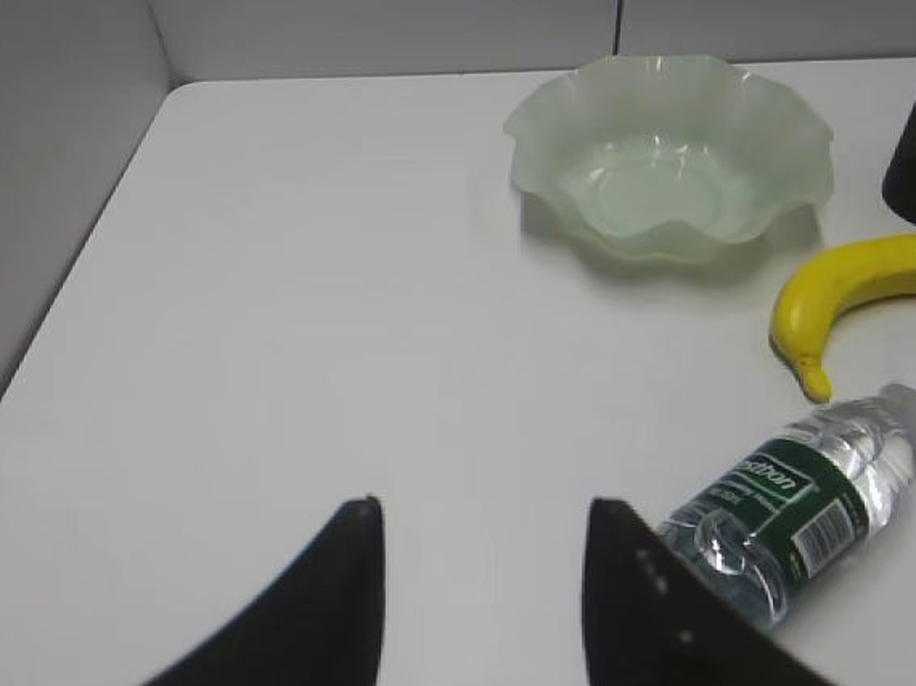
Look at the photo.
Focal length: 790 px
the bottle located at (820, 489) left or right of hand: Right
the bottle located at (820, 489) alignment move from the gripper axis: 0.146 m to the right, then 0.103 m down
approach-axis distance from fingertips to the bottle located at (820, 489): 0.194 m
